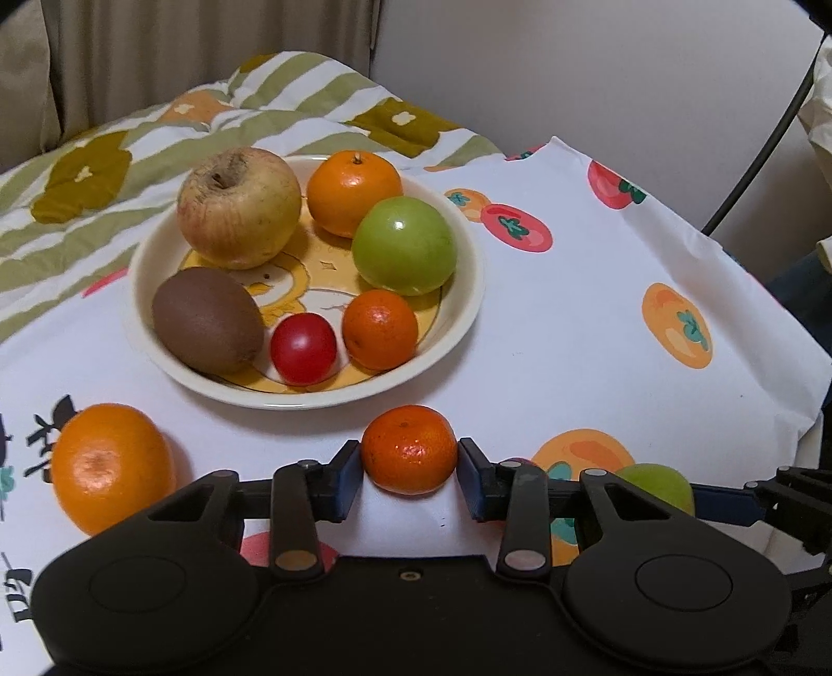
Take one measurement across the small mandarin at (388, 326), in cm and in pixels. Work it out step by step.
Physical size ~ 3.5 cm
Opposite edges: (344, 342), (417, 317)
Size in the image = sqrt((417 - 344)**2 + (342 - 317)**2) = 77 px
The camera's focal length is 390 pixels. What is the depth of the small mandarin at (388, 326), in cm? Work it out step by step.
Distance from the camera = focal length * physical size / size in the image = 390 * 3.5 / 77 = 17.7 cm
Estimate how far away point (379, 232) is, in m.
0.184
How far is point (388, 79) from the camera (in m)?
1.070
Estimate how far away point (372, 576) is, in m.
0.059
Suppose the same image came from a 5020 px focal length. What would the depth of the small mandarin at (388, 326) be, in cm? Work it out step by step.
Distance from the camera = focal length * physical size / size in the image = 5020 * 3.5 / 77 = 228.2 cm
